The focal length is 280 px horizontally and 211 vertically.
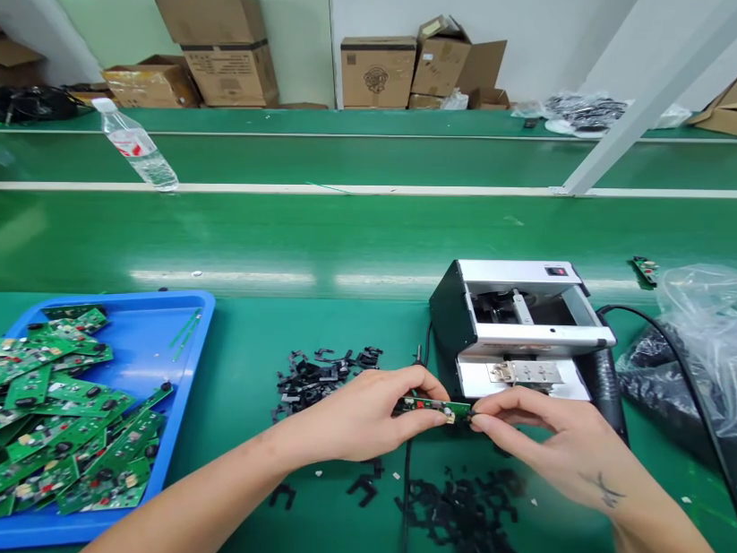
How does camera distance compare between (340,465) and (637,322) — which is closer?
(340,465)

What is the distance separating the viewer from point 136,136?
576 millimetres

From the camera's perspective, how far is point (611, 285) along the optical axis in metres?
0.523

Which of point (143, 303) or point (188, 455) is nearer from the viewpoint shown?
point (188, 455)

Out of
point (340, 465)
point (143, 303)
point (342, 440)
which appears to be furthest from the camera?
point (143, 303)

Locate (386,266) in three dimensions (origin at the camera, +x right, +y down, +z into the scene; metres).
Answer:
(0.033, -0.023, 0.517)

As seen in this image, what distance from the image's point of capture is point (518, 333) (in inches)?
10.37

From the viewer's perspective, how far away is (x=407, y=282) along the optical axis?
0.491m

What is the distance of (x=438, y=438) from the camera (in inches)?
12.46

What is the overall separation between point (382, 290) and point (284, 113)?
116.0 centimetres

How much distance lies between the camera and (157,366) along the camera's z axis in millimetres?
361

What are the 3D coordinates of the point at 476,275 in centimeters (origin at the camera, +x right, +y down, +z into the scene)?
(11.6, -0.2, 30.9)

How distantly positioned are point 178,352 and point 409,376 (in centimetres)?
32.7

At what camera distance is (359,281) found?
19.15 inches

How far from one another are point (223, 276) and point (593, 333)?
1.706ft

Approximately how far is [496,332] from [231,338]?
35.3 centimetres

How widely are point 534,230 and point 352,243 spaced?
391 millimetres

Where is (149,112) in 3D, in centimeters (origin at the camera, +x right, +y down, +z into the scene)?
(-98.6, -98.1, 125.7)

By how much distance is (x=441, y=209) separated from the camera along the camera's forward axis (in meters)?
0.664

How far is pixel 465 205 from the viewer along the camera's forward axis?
67.9cm

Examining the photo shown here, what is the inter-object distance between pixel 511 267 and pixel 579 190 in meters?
0.590

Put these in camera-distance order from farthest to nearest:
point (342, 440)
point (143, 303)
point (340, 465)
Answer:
point (143, 303) > point (340, 465) > point (342, 440)
